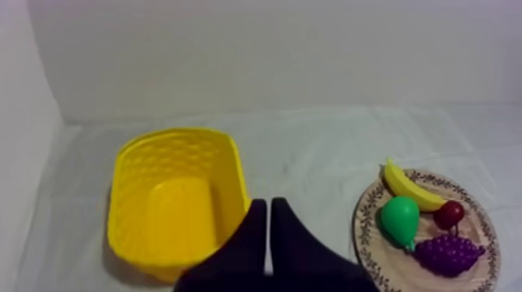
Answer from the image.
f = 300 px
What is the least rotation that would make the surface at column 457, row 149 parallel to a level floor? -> 0 deg
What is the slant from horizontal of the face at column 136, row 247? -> 76 deg
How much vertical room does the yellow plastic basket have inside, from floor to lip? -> 11.1 centimeters
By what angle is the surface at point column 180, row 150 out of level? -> 85 deg
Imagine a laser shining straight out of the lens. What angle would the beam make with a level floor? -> 45 deg
